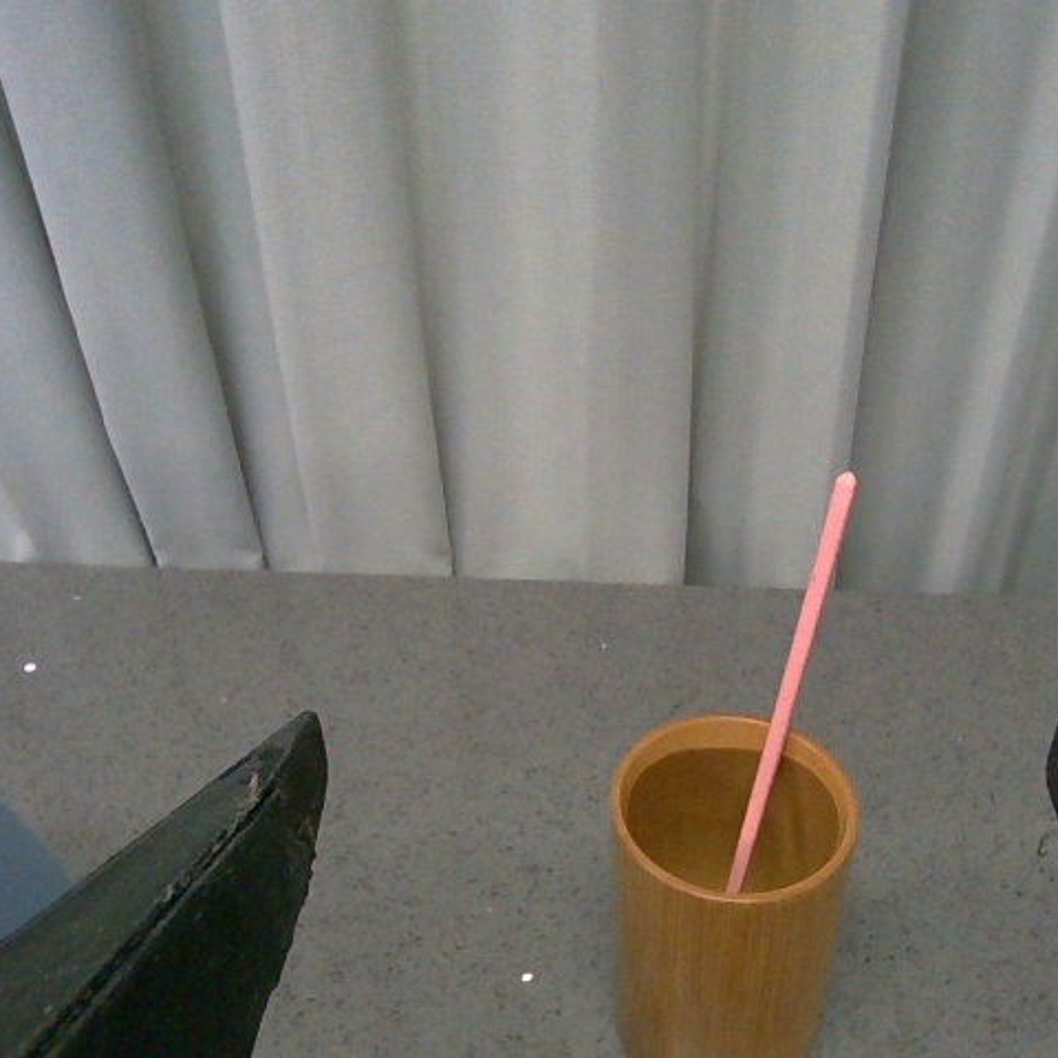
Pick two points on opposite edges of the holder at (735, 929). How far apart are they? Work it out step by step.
Physical size ≈ 7.3 cm
Edge pixels: (618, 887), (845, 887)
Size in the image = 845 - 618 = 227 px
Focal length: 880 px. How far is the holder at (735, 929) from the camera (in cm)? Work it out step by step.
Depth = focal length * physical size / size in the image = 880 * 7.3 / 227 = 28.3 cm
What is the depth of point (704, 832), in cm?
34.7
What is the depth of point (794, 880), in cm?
33.1
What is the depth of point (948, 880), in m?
0.416
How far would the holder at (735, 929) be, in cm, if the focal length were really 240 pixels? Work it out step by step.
Depth = focal length * physical size / size in the image = 240 * 7.3 / 227 = 7.7 cm
